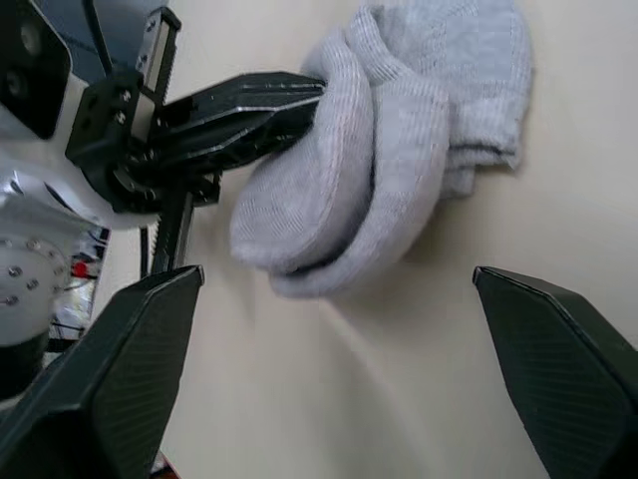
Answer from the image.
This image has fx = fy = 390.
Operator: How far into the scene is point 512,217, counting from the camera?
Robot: approx. 4.0in
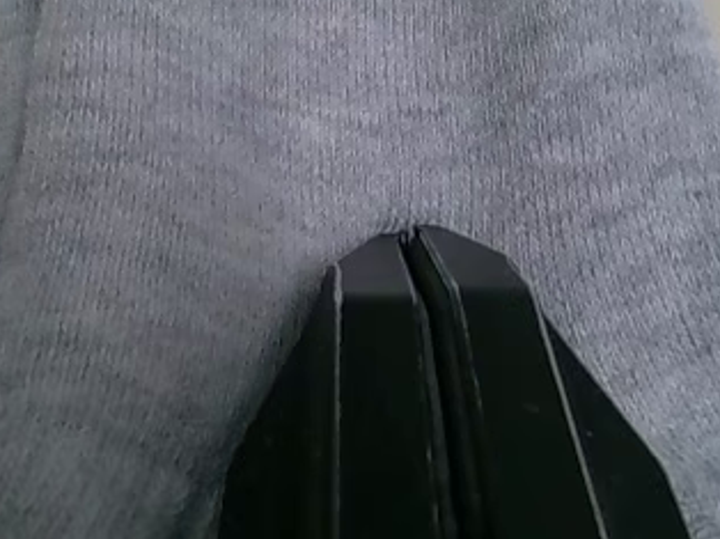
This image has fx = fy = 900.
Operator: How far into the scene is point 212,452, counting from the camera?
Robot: approx. 3.0in
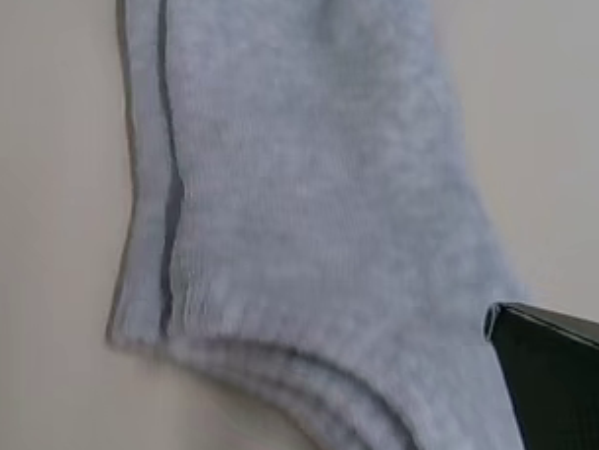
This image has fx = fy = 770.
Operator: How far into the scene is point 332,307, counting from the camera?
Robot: approx. 6.9in
